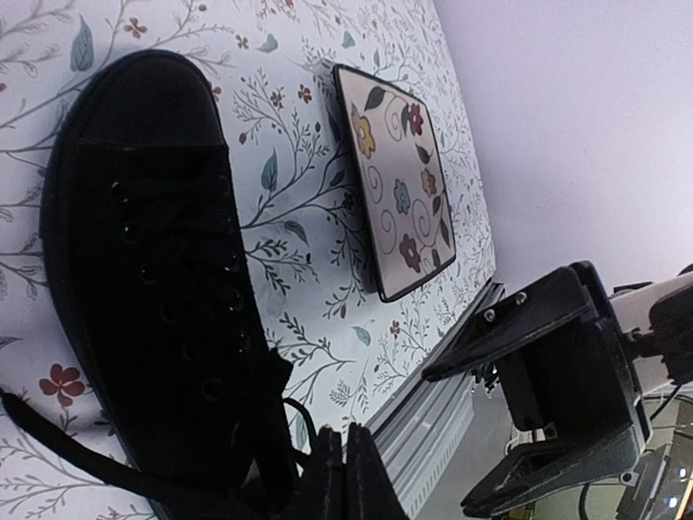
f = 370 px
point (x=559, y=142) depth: 0.645 meters.
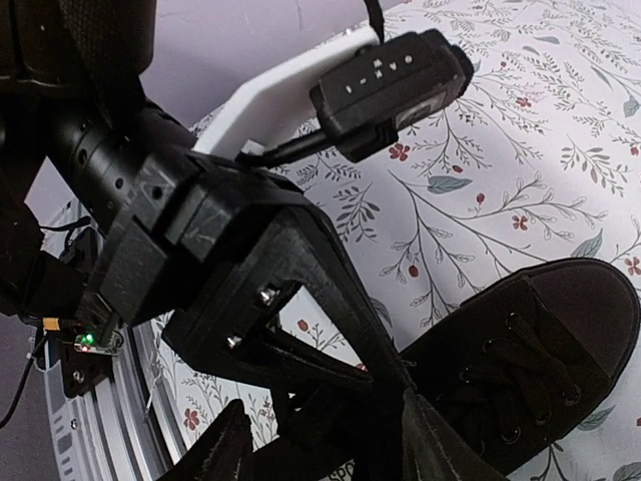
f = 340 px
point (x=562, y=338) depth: 0.121 meters.
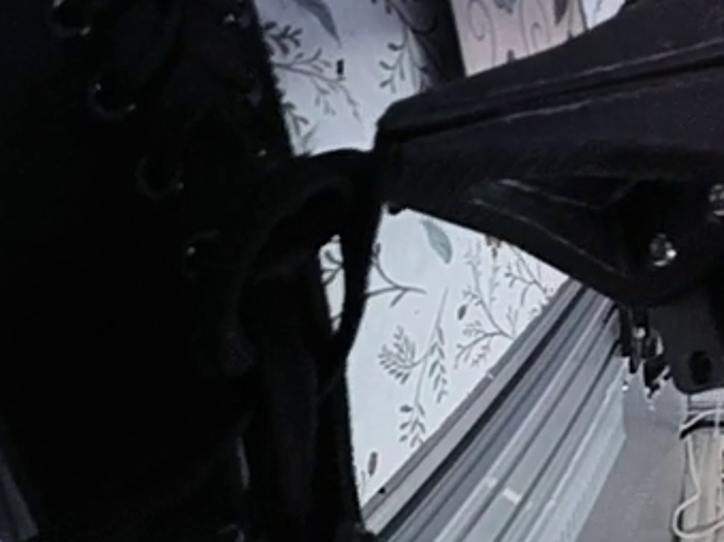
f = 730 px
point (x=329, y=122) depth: 0.237 meters.
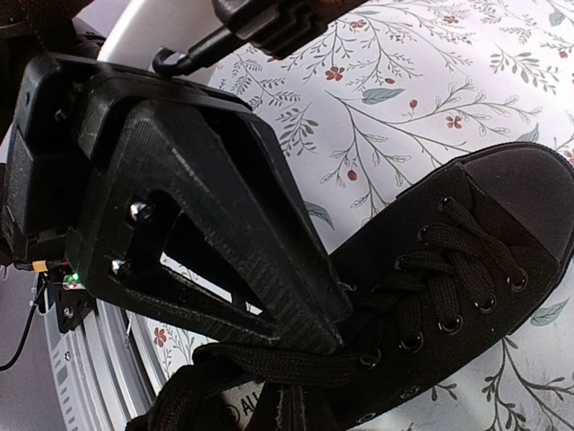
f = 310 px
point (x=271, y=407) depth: 0.065 meters.
